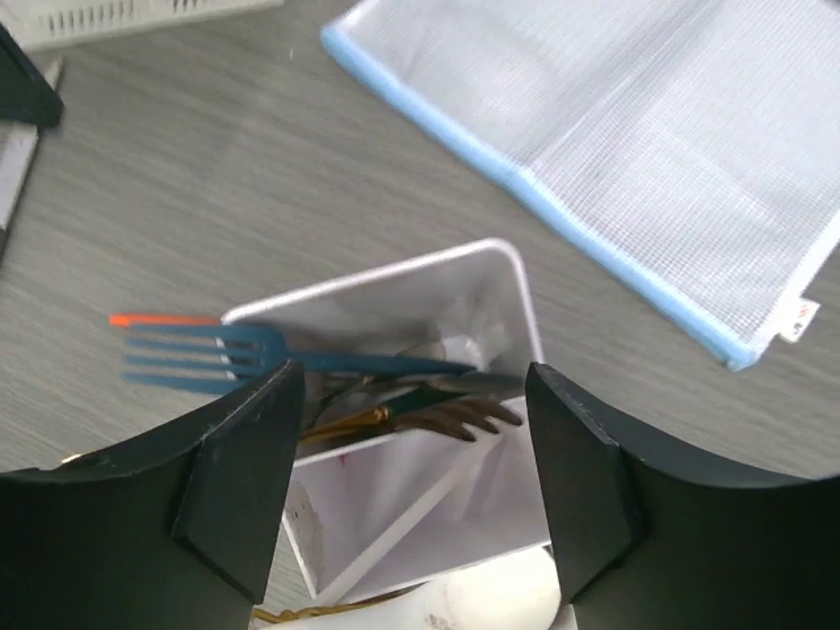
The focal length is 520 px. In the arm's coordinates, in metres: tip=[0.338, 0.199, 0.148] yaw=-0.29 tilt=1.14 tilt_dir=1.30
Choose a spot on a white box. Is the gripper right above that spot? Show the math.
White box: at (377, 504)
Going straight down, the gripper lands at: (419, 396)
Error right in the picture ≈ -0.025 m
Error up in the picture ≈ -0.046 m
Picture right, in the arm's axes = (cos(yaw), sin(yaw)) = (cos(-0.29), sin(-0.29)) = (0.958, -0.286)
Picture up, in the arm's axes = (-sin(yaw), cos(yaw)) = (0.286, 0.958)
Move = error right × picture right + error up × picture up = -0.025 × (0.958, -0.286) + (-0.046) × (0.286, 0.958) = (-0.037, -0.037) m
Target = tip + move = (0.338, 0.199) + (-0.037, -0.037) = (0.301, 0.162) m
Length of the move = √((-0.037)² + (-0.037)²) = 0.052 m
Lined up (within 0.02 m)? 0.052 ≥ 0.02, so no
